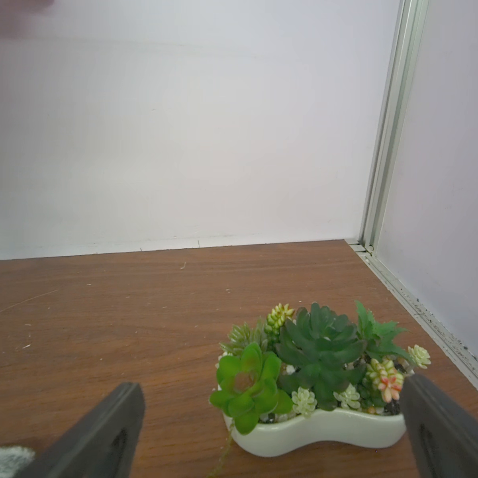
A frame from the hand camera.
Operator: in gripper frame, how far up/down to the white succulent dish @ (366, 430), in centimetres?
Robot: 10.8 down
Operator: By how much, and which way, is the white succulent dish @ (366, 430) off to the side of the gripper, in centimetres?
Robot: 7.5 right
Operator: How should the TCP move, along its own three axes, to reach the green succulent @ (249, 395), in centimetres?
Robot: 0.6 left, 7.7 down, 5.3 forward
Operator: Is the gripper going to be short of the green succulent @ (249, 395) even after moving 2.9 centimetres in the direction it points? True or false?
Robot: true
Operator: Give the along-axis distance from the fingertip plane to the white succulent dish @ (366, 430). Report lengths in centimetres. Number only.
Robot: 5.1
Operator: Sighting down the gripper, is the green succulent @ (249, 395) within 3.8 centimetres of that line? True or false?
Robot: false
